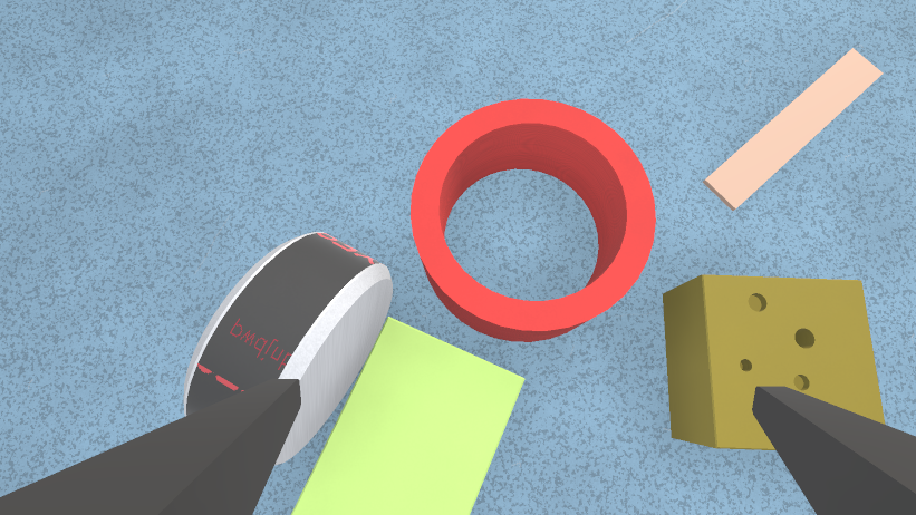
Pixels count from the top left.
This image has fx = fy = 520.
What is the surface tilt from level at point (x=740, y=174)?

0 degrees.

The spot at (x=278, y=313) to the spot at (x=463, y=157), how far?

10 cm.

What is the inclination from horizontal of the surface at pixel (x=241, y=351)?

8 degrees.

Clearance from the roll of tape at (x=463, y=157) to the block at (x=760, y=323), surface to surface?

2 cm.

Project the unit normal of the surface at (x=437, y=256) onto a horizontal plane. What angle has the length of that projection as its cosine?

90 degrees.

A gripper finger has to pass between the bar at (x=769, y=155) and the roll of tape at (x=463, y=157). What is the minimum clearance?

5 cm.

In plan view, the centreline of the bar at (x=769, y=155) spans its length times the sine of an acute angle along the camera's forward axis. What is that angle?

40 degrees.

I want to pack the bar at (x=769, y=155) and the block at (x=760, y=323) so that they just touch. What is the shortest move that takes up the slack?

4 cm.

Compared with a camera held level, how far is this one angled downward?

76 degrees.

